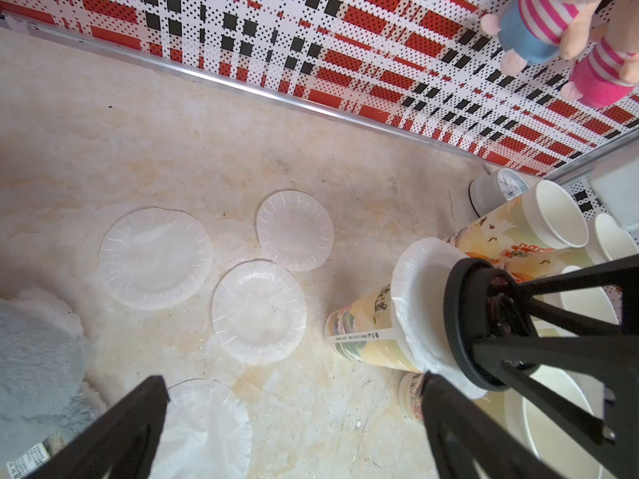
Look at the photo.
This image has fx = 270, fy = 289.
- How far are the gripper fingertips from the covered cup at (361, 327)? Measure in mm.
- 190 mm, roughly.
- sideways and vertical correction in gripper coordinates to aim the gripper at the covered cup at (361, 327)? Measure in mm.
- You'd move 69 mm right and 109 mm down.
